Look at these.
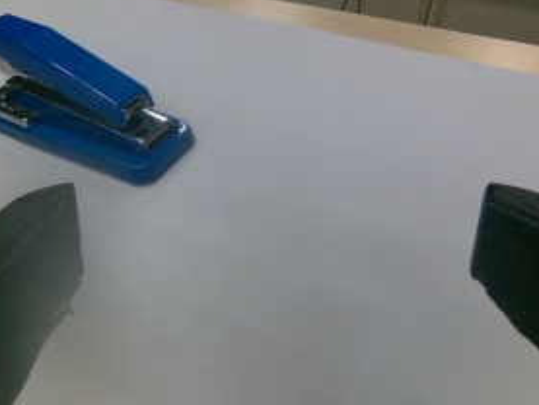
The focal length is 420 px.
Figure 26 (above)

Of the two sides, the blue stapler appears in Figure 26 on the left.
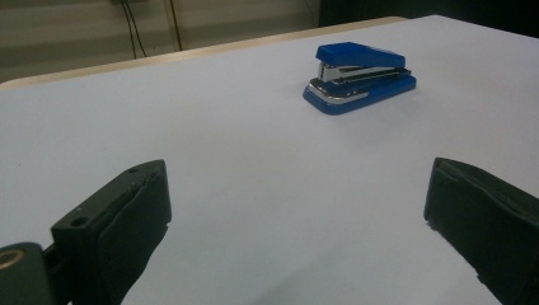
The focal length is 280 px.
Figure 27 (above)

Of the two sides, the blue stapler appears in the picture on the right.
